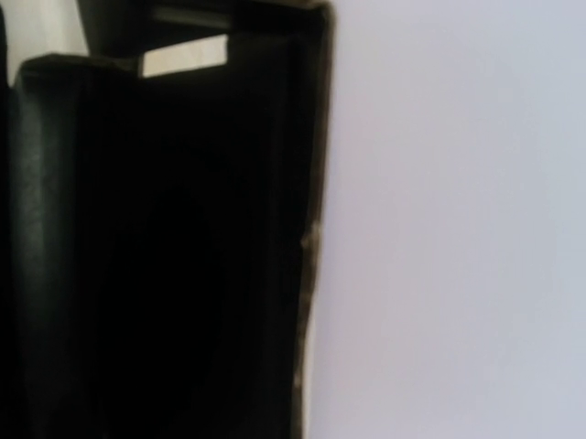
- What is the distance between the camera and the spot at pixel 525,267?
- 49.4 cm
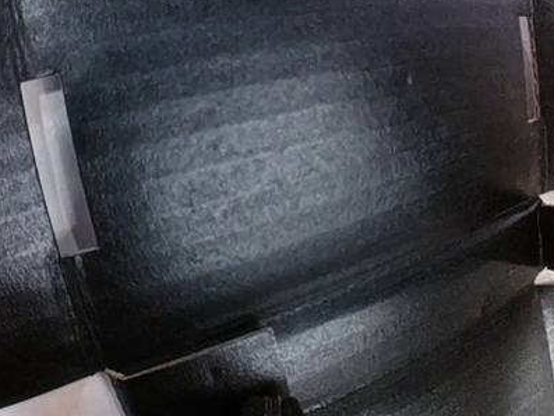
- What is the distance between the camera and the spot at pixel 473,346?
- 12.6 cm
